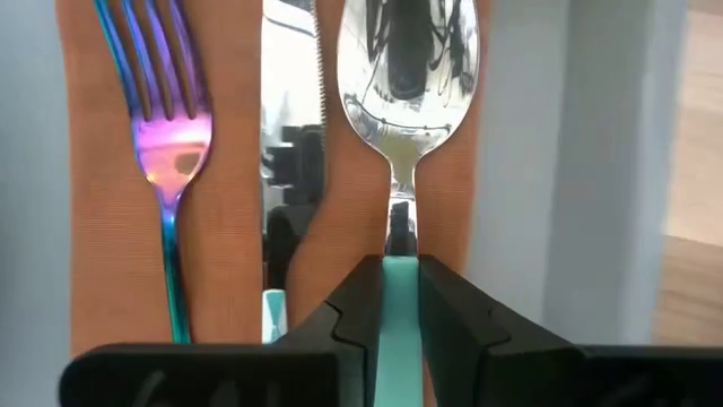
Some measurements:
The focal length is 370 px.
Prompt: Would sliding the knife at pixel (287, 135) leftward in the image start closing the horizontal gap to the iridescent fork at pixel (170, 124)?
Response: Yes.

Prompt: Working leftmost-first in the camera view, which should be grasped before the other, the spoon at pixel (408, 78) or the iridescent fork at pixel (170, 124)?
Response: The iridescent fork.

Prompt: Put a dot at the midpoint of the spoon at pixel (408, 78) and the knife at pixel (287, 135): is the knife at pixel (287, 135) to the dot's right or left?
Response: Left.

